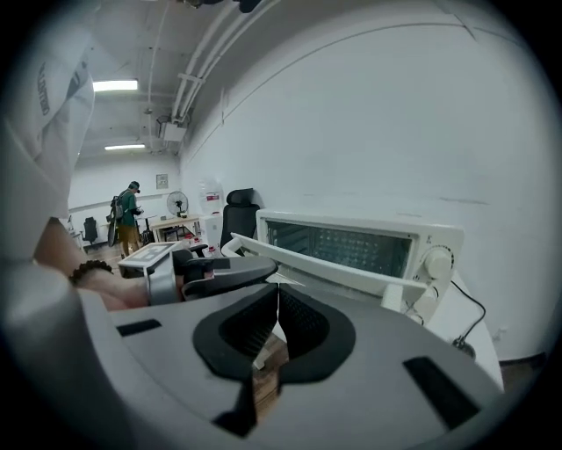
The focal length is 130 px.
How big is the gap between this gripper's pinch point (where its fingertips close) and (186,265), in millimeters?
94

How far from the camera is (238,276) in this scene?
12.5 centimetres

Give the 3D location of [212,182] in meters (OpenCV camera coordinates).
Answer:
(-0.898, -0.504, 1.640)

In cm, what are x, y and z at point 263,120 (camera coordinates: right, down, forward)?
(-12.8, -85.8, 98.7)

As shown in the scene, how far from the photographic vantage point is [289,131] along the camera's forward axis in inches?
33.09

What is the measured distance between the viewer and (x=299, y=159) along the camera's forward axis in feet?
2.735

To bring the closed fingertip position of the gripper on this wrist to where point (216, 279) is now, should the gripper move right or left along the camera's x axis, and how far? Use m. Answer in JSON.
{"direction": "left", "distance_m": 0.053}

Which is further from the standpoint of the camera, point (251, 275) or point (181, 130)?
point (181, 130)

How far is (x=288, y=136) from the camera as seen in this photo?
85.4 cm

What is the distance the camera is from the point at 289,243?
0.435 meters

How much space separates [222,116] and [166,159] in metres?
4.407

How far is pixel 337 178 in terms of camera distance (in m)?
0.686

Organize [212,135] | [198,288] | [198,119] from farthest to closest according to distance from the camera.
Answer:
[198,119], [212,135], [198,288]

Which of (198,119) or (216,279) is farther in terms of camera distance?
(198,119)

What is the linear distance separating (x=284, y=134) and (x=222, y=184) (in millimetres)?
1140

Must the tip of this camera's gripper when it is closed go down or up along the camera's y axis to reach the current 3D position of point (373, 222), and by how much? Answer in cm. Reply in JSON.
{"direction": "up", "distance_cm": 4.8}

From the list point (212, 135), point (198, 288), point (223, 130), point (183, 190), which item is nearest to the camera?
point (198, 288)

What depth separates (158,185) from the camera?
3852mm

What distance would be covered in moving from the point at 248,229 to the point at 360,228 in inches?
39.65

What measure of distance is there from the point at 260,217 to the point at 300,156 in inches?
25.73

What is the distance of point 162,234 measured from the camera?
2622 millimetres

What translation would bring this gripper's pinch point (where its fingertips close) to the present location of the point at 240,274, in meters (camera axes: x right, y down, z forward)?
(-0.032, 0.003, 0.020)

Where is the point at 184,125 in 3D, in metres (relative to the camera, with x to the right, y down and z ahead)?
(-2.251, -2.270, 2.367)

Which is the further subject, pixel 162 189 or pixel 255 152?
pixel 162 189

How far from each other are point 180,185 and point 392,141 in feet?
19.887

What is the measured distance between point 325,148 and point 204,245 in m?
1.326

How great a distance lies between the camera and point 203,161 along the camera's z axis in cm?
216.2
